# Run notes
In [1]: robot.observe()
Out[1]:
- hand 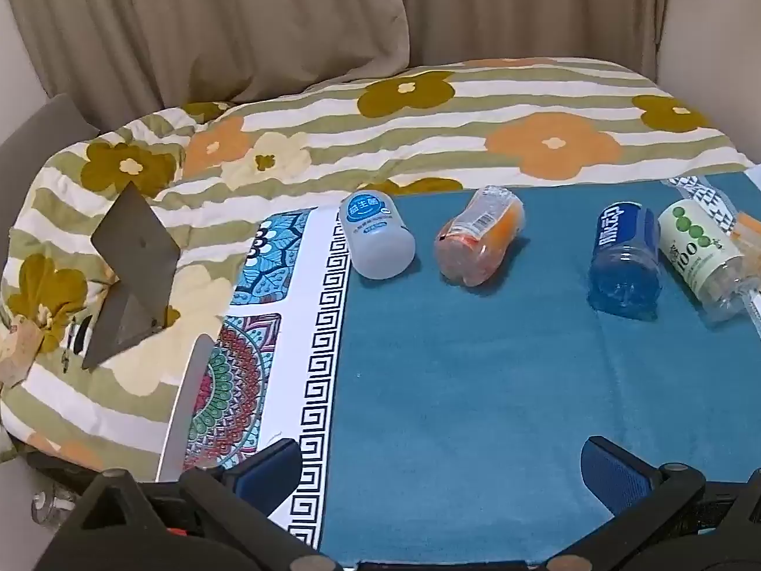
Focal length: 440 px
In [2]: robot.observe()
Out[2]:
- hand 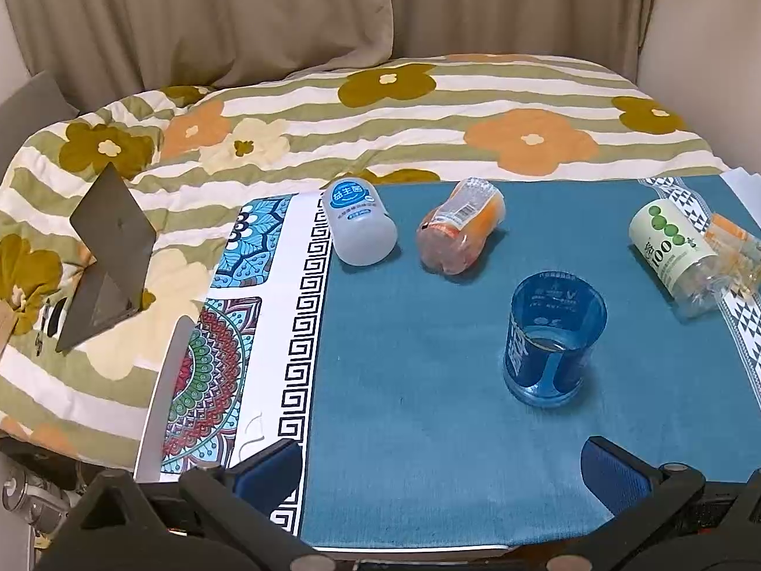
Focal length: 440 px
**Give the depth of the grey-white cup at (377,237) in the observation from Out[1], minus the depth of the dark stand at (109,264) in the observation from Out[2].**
-202 millimeters.

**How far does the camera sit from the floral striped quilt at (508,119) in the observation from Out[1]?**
904 millimeters.

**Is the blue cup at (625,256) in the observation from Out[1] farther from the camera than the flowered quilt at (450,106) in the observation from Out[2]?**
Nope.

